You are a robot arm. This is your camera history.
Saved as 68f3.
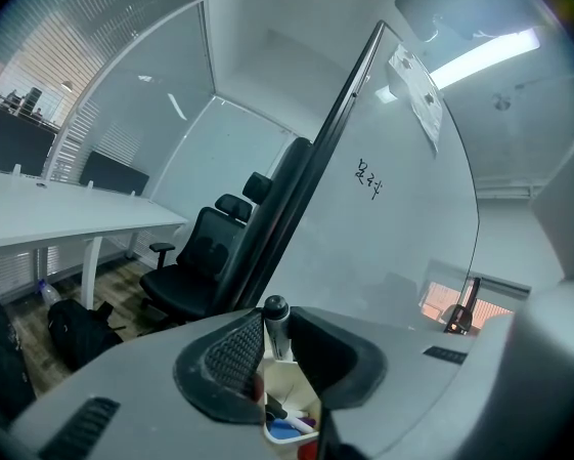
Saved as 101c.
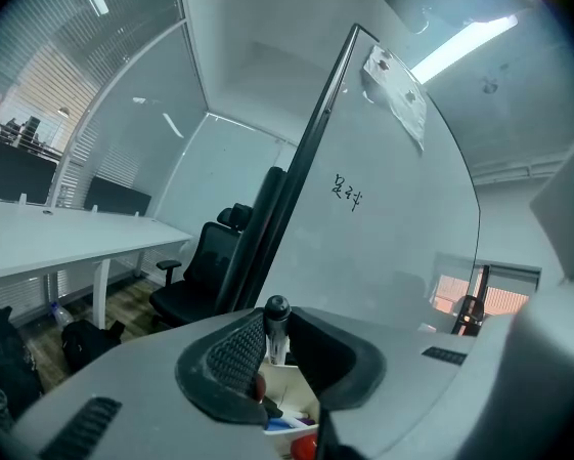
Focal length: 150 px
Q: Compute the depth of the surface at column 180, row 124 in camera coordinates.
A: approximately 125.5 centimetres
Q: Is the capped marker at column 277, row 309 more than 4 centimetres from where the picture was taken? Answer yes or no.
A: yes
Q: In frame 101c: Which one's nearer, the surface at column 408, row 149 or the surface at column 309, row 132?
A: the surface at column 309, row 132
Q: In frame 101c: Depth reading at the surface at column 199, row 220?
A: approximately 161.2 centimetres
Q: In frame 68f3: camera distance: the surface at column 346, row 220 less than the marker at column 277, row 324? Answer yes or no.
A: no
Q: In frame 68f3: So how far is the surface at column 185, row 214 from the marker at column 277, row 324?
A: approximately 184.1 centimetres
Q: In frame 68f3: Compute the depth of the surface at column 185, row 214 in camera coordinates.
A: approximately 153.2 centimetres
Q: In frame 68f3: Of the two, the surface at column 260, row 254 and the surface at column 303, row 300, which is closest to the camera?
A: the surface at column 260, row 254
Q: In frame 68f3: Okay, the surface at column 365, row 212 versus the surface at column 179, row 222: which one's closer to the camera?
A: the surface at column 365, row 212
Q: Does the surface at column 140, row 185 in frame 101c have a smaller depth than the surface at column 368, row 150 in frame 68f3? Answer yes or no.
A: no
